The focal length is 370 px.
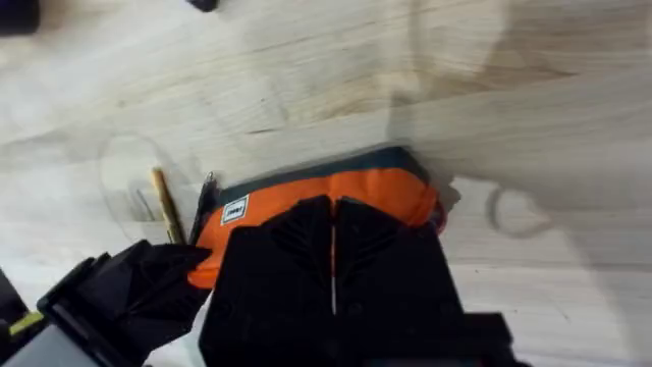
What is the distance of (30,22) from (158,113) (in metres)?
0.170

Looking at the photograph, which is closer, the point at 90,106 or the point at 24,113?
the point at 90,106

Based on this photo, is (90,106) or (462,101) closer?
(462,101)

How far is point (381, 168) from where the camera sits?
0.870ft

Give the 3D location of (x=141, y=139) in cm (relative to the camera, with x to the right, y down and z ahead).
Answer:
(-20.8, -4.3, 40.9)

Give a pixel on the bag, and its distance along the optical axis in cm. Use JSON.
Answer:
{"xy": [382, 190], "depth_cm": 25.5}

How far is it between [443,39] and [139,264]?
0.289 m

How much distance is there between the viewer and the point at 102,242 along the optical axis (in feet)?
1.806

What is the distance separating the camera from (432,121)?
262 millimetres

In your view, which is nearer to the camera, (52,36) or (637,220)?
(637,220)

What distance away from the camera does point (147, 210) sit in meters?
0.464

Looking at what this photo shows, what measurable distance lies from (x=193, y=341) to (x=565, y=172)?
1.771ft

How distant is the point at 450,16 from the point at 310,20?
3.85 inches

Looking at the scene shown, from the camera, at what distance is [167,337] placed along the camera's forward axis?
0.328 metres

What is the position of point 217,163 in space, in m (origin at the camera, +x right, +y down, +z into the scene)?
(-0.113, -0.014, 0.373)

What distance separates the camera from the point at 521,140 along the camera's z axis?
0.794ft

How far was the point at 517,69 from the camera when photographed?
226 mm

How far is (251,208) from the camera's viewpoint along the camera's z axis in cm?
31.5
